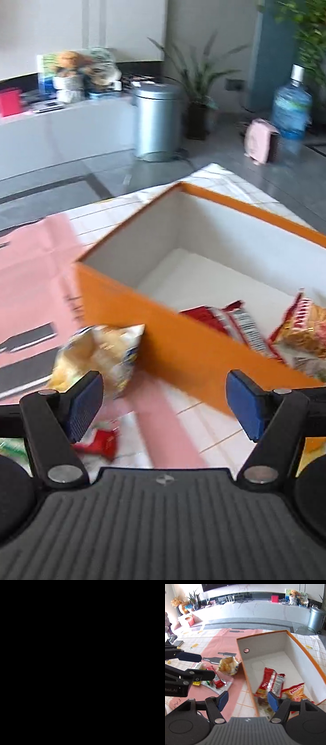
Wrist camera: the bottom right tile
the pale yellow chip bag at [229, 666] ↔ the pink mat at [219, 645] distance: 229 mm
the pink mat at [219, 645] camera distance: 517 mm
